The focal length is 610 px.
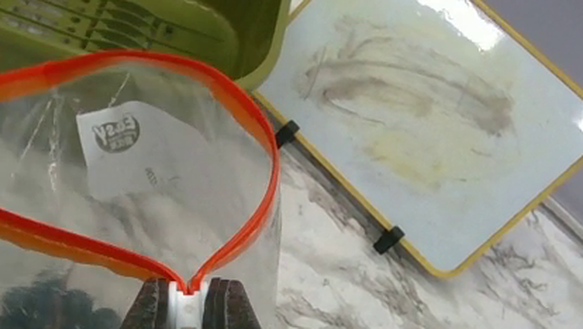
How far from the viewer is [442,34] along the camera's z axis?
61.0cm

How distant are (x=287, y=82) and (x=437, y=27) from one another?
15.1 centimetres

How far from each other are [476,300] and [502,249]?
3.14 inches

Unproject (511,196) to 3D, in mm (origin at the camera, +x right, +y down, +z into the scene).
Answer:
(202, 31, 589)

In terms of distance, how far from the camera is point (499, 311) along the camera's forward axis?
63.7cm

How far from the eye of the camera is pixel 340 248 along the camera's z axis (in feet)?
1.986

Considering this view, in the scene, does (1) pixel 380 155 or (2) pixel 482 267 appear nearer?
(1) pixel 380 155

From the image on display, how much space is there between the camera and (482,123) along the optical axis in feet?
1.964

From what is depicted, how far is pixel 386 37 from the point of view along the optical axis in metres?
0.620

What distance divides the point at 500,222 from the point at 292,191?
0.650ft

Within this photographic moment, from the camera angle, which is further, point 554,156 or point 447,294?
point 447,294

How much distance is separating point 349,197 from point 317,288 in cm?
11.6

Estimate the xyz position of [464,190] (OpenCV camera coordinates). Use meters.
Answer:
(0.161, 0.026, 0.597)

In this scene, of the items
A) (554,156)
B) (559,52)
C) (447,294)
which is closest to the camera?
(554,156)

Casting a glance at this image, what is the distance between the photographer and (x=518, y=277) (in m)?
0.673

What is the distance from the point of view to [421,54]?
2.010 ft

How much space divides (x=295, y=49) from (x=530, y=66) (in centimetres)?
22.0

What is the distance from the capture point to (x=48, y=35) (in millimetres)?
591

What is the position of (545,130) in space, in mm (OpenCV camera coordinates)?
(230, -30, 587)

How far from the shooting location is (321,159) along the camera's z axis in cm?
62.3

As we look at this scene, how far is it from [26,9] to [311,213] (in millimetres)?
352

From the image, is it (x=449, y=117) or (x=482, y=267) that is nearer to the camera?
(x=449, y=117)

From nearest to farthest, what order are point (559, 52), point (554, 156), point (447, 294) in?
point (554, 156)
point (447, 294)
point (559, 52)
